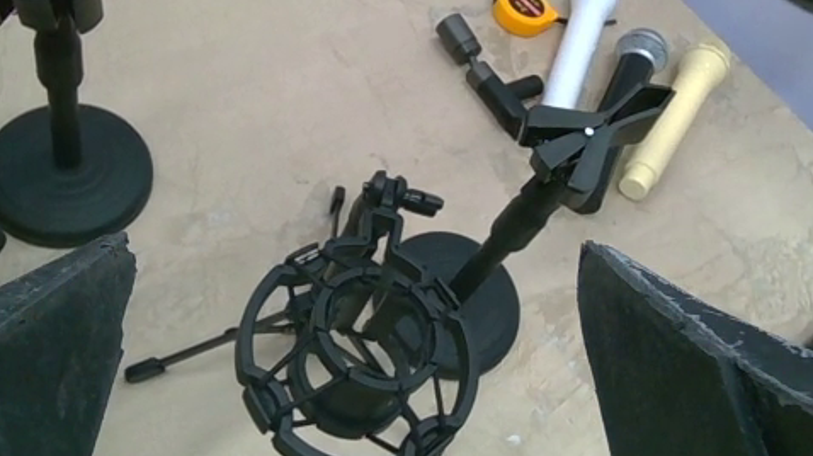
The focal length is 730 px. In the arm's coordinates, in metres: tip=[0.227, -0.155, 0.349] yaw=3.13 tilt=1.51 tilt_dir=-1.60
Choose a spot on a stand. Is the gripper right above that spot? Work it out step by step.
Stand: pixel (67, 167)
Where the gripper would land: (262, 442)
Error right in the picture ~ -0.129 m
Error up in the picture ~ 0.213 m
Picture right, in the arm's axes = (cos(yaw), sin(yaw)) = (cos(3.13), sin(3.13)) = (-1.000, 0.012)
Picture up, in the arm's axes = (-sin(yaw), cos(yaw)) = (-0.012, -1.000)
Move = error right * picture right + error up * picture up = -0.129 * (-1.000, 0.012) + 0.213 * (-0.012, -1.000) = (0.126, -0.215) m
New position = tip + move = (0.227, -0.155) + (0.126, -0.215) = (0.353, -0.370) m
Length of the move = sqrt(0.126**2 + (-0.215)**2) = 0.249 m
Lined up (within 0.02 m)? 0.249 >= 0.02, so no
